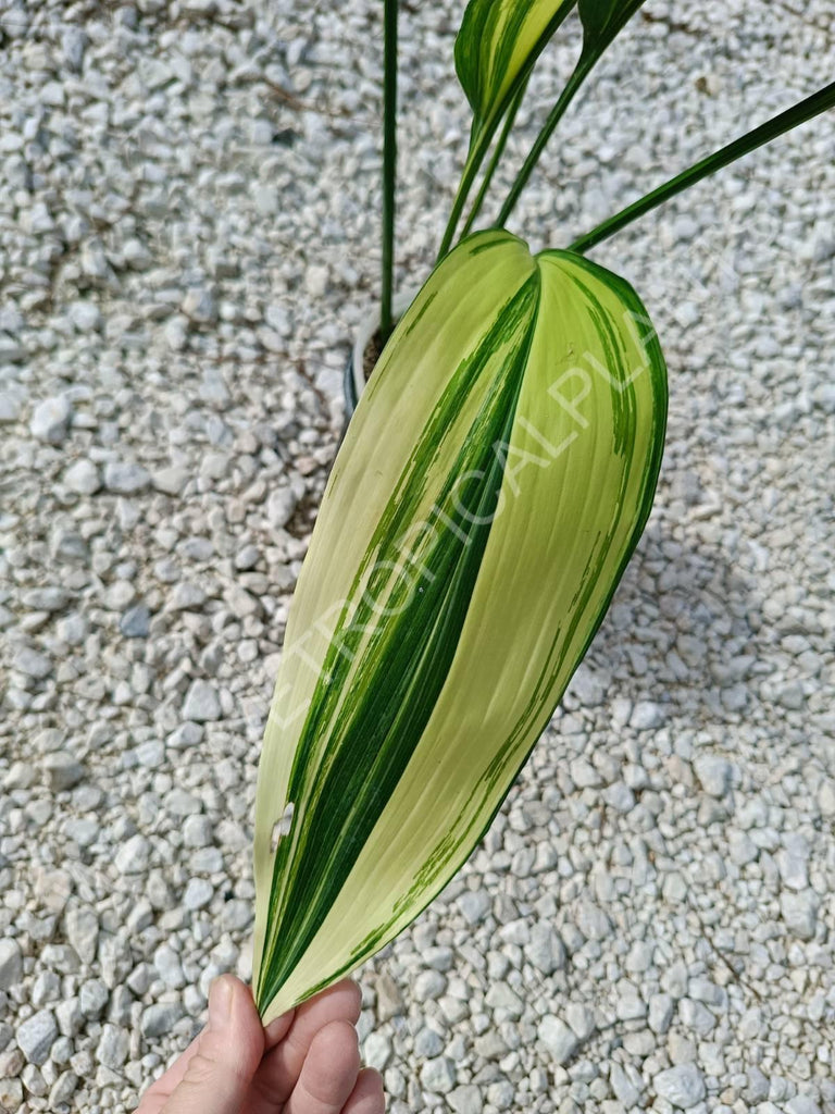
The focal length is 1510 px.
[request] Give me the depth of the large green and white leaf @ (449, 593). Measure in inches.
[reply] 21.9 inches from the camera.
[request] Depth comparison between pixel (439, 813) and the green stem @ (545, 137): which is farther?
[reply] That would be the green stem @ (545, 137).
[request] Looking at this photo, what's the depth of pixel (440, 524) in inches?
[reply] I'd estimate 22.2 inches.
[request] What is the Euclidean distance between the green stem @ (545, 137) and the large green and white leaf @ (449, 593) in inches?
[reply] It comes to 10.7 inches.
